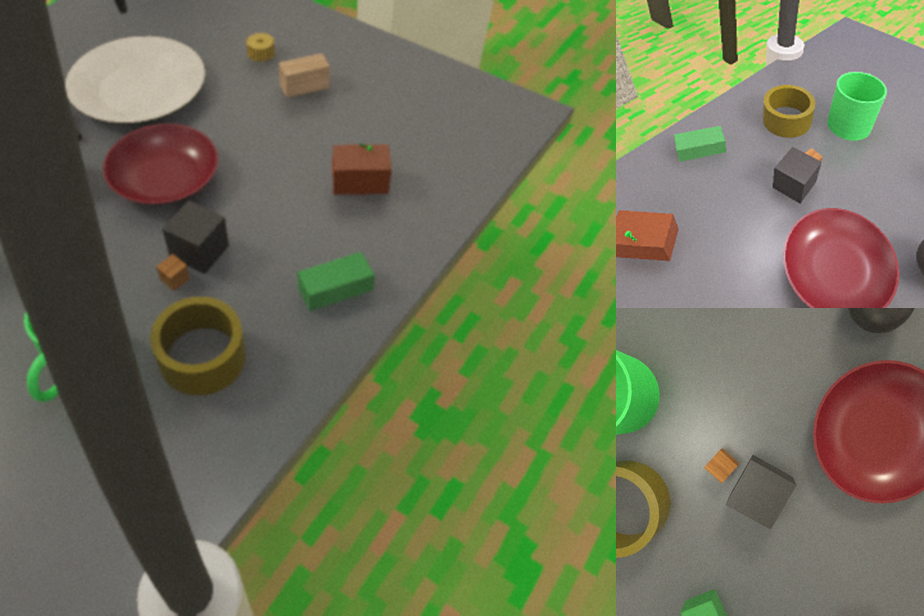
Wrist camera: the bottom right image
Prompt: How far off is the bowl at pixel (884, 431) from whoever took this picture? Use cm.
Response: Approximately 43.5 cm

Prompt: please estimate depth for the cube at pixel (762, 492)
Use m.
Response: Approximately 0.394 m

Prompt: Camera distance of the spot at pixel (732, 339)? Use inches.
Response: Approximately 16.8 in

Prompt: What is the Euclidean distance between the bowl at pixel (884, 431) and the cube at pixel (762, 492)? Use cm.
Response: Approximately 15.4 cm

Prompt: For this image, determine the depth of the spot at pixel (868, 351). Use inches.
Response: Approximately 16.9 in

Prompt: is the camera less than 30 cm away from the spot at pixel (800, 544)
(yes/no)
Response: No

